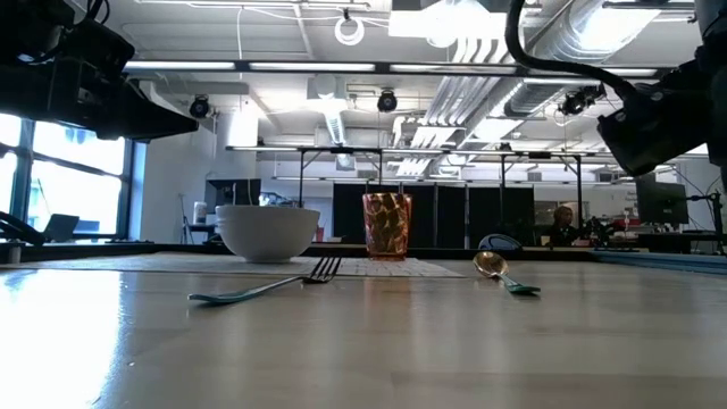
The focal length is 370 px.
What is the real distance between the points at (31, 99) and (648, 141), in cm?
52.4
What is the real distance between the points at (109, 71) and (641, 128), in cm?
49.5
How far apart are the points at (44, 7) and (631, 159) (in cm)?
55.2
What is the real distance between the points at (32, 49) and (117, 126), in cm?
12.5
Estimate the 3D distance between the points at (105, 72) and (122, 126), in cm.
7.4
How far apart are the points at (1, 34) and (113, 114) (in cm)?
13.0
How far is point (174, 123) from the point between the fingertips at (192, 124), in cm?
1.9
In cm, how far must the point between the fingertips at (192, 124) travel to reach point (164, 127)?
3.0
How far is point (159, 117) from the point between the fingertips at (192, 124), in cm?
3.3
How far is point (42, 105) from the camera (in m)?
0.31
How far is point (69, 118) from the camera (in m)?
0.32
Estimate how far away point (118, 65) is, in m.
0.42
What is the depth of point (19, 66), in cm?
37.0
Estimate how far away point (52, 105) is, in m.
0.31
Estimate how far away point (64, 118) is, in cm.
31.6
